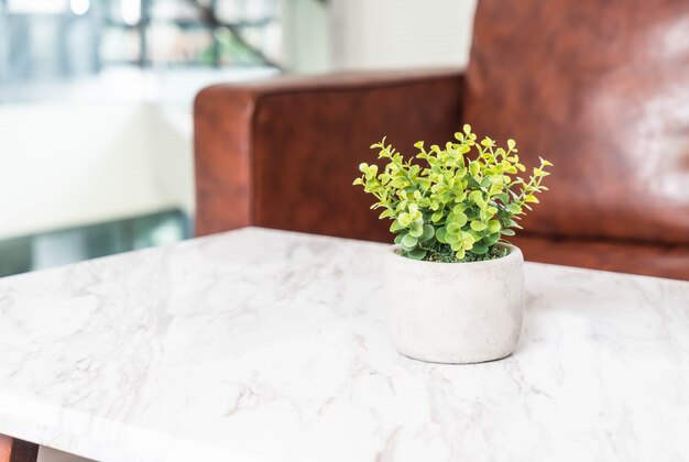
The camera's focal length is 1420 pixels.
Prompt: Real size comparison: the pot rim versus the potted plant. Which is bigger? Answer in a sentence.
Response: my pick is the potted plant

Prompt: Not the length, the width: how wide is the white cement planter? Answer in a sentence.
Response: I'd estimate 0.104 m.

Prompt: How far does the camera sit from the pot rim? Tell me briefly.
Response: Depth: 1.079 m.

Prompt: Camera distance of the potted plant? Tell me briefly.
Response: Roughly 1.076 m.

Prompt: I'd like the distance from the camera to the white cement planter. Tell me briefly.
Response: Looks like 1.084 m.

